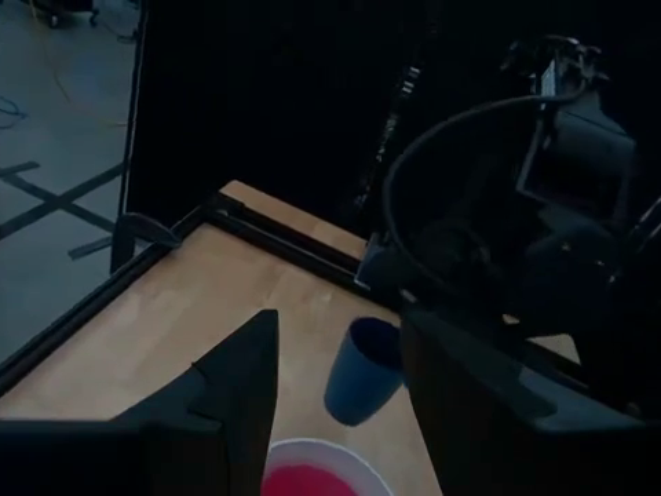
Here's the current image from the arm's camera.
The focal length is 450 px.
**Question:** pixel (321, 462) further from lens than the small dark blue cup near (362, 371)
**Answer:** No.

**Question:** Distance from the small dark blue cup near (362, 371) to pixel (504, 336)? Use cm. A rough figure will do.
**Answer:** 14 cm.

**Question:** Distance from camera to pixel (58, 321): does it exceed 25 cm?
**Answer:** Yes.

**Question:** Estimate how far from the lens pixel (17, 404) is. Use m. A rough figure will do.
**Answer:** 0.41 m.

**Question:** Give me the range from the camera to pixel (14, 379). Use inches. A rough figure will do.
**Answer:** 17 in.

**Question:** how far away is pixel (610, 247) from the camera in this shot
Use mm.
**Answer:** 292 mm.

